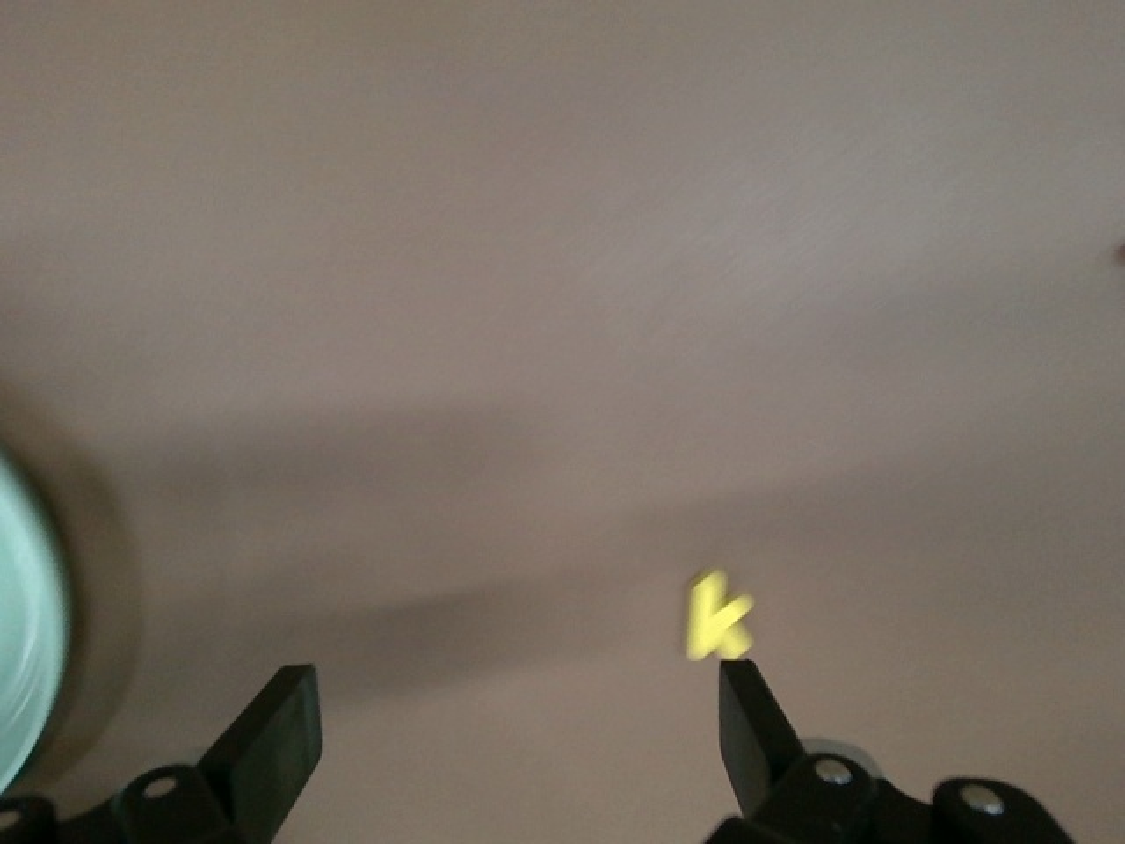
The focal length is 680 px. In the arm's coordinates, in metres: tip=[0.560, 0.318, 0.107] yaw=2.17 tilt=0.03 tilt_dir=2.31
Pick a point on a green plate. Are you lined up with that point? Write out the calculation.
Green plate: pixel (32, 584)
Spot straight below the gripper: (529, 542)
Gap right in the picture ≈ -0.192 m
Gap up in the picture ≈ -0.010 m
Picture right, in the arm's axes = (cos(yaw), sin(yaw)) = (cos(2.17), sin(2.17)) = (-0.564, 0.826)
Picture up, in the arm's axes = (-sin(yaw), cos(yaw)) = (-0.826, -0.564)
Move = gap right * picture right + gap up * picture up = -0.192 * (-0.564, 0.826) + (-0.010) * (-0.826, -0.564) = (0.117, -0.153) m
Target = tip + move = (0.560, 0.318) + (0.117, -0.153) = (0.677, 0.165) m
Distance to move = sqrt(0.117^2 + (-0.153)^2) = 0.193 m
Lined up (within 0.02 m)? 0.193 >= 0.02, so no
